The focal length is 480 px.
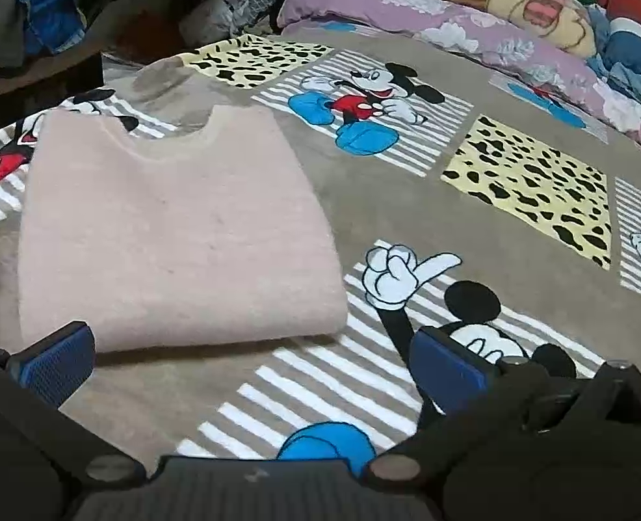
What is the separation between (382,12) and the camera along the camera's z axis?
1.089 m

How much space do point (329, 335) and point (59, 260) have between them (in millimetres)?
222

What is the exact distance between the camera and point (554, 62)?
974 millimetres

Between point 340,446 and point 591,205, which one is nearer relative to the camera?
point 340,446

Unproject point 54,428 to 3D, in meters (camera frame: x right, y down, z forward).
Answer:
(-0.039, 0.027, 0.063)

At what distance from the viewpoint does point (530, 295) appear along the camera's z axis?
485mm

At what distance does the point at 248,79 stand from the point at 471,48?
23.08 inches

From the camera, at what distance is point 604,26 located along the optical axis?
95.9cm

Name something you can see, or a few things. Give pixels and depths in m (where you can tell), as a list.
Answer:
- folded beige fuzzy sweater (167,229)
- cartoon-mouse bedspread (519,178): 0.663 m

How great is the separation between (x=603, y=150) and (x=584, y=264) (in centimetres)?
41.7

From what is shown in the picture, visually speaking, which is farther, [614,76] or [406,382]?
[614,76]

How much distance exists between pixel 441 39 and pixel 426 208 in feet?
2.213

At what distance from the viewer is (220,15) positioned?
144.1 centimetres

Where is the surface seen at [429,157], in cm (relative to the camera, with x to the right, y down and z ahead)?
(15.4, -14.0, 65.6)

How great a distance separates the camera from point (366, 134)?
67.3cm

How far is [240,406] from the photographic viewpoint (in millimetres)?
339

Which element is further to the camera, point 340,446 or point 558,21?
point 558,21

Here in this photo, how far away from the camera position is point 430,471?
0.202 ft
